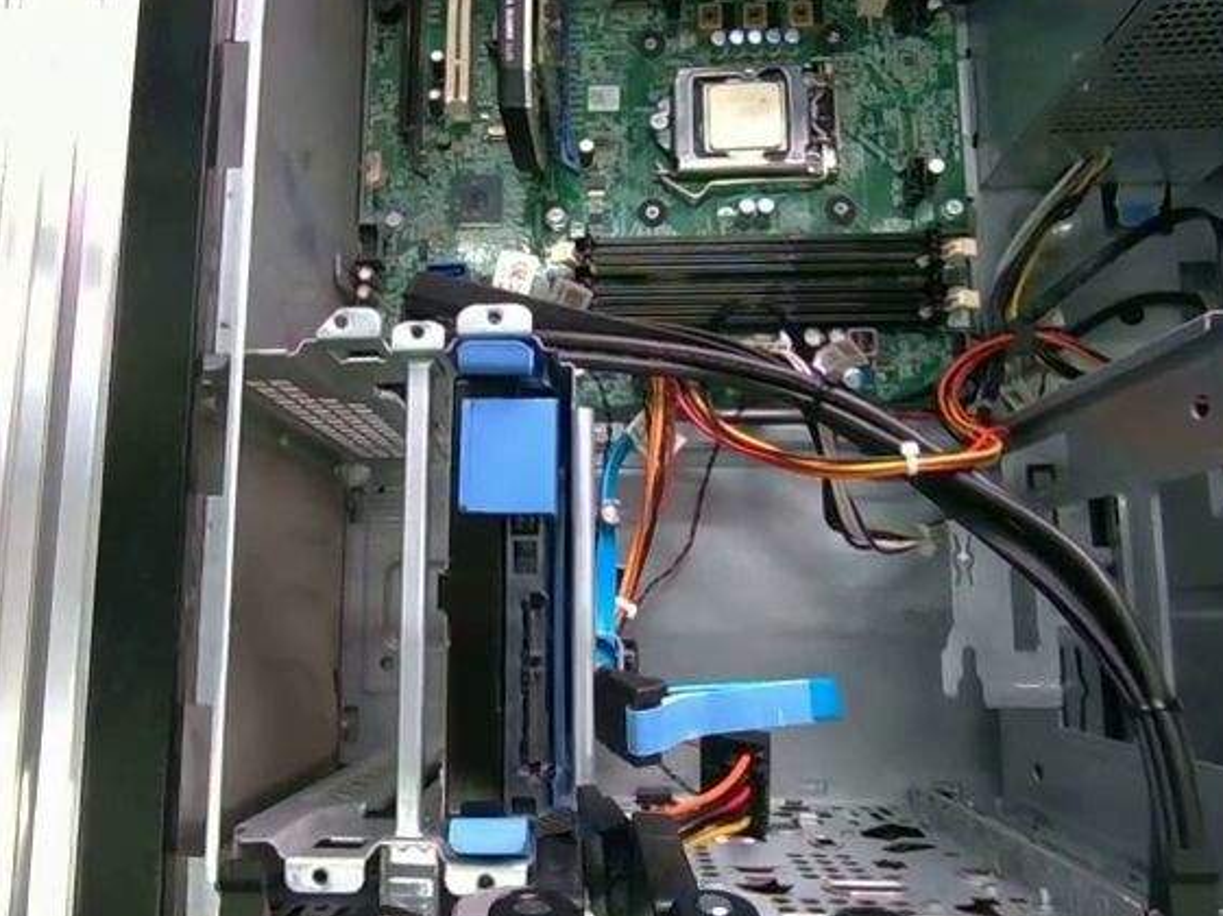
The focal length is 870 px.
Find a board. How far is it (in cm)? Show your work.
Location: (452, 203)
Edges: (365, 153), (958, 69)
Size in the image = √((958 − 365)² + (153 − 69)²) = 599 px
Actual size ≈ 24.8 cm
Depth = focal length × actual size / size in the image = 870 × 24.8 / 599 = 36.0 cm
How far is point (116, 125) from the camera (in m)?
0.395
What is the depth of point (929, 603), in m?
0.340
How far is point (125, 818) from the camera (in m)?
0.175
